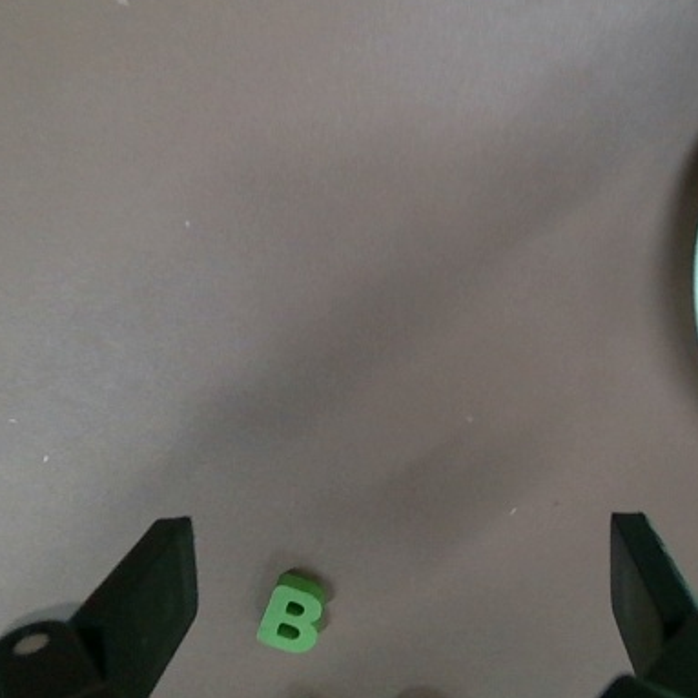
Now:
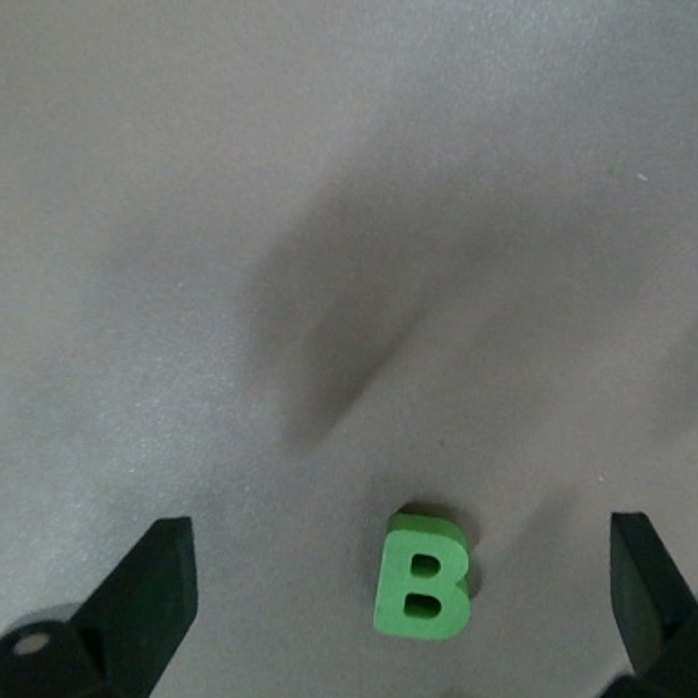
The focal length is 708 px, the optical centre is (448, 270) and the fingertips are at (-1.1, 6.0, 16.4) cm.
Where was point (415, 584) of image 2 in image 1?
[286, 618]
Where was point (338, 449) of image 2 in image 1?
[257, 529]
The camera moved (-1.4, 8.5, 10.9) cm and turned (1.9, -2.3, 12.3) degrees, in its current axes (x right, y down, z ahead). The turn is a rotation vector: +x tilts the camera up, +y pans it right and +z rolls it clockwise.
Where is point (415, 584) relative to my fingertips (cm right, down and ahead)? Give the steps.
In image 1: (286, 618)
Lens distortion: too large to triangulate
Depth ≈ 18.5 cm
Right of the camera = (x − centre x) × depth / focal length = (415 − 448) × 18.5 / 708 = -0.9 cm
Down from the camera = (y − centre y) × depth / focal length = (584 − 270) × 18.5 / 708 = 8.2 cm
From the fingertips = (right, down, depth) − fingertips = (-0.9, 8.2, 18.5) − (-1.1, 6.0, 16.4) = (0.2, 2.2, 2.1) cm
Between the fingers? no
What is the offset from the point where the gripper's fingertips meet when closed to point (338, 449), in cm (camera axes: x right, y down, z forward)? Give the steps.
In image 1: (257, 529)
Lens distortion: small
Without the rotation = (257, 529) rotated by (-1.9, 2.3, -12.3) degrees = (347, 586)
Disparity in y = 586 − 449 = 137 px
Pixels from centre = 586 − 270 = 316 px
Depth = (focal length × move down − pixels from centre × move ahead) / disparity = (708 × 8.5 − 316 × 10.9) / 137 = (6018 − 3444.4) / 137 = 2573.6 / 137 = 18.8 cm
Right of the camera = (x − centre x) × depth / focal length = (338 − 448) × 18.8 / 708 = -2.9 cm
Down from the camera = (y − centre y) × depth / focal length = (449 − 270) × 18.8 / 708 = 4.8 cm
From the fingertips = (right, down, depth) − fingertips = (-2.9, 4.8, 18.8) − (-1.1, 6.0, 16.4) = (-1.8, -1.2, 2.4) cm
Between the fingers? no
